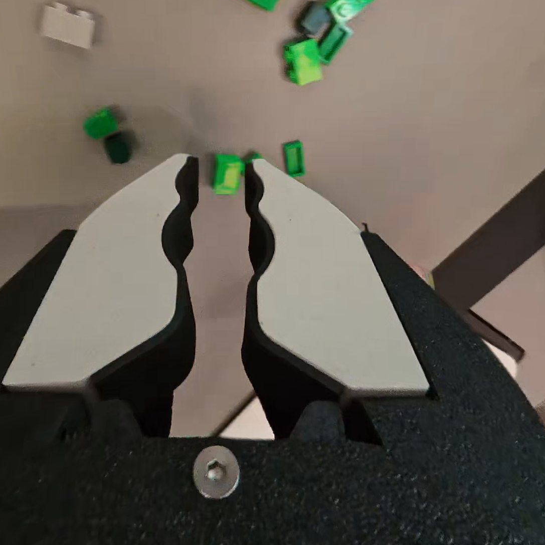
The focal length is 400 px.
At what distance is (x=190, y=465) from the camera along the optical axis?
0.055 meters

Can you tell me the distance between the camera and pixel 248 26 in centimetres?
14.0

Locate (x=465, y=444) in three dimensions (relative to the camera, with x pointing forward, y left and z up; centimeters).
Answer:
(6.6, -2.6, -2.2)

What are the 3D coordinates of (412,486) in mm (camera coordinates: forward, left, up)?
(57, -16, -24)

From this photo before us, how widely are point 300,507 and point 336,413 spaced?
0.049ft

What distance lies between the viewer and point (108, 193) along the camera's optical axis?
0.166m

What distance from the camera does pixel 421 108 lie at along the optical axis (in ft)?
0.600

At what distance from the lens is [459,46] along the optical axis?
16.9 centimetres

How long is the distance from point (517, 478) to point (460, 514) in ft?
0.043

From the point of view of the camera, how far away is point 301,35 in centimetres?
14.8

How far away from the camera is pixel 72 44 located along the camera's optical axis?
0.394 ft

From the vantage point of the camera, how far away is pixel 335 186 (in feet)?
0.645

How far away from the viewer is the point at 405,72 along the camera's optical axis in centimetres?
17.0

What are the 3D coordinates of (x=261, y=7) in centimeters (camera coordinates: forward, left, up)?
(13.1, 0.4, 9.6)
